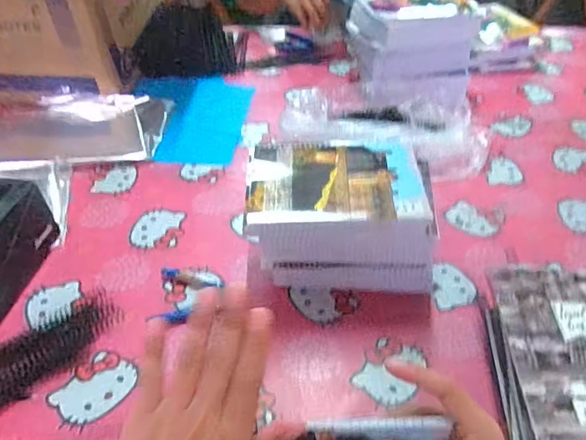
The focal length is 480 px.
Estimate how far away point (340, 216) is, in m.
0.527
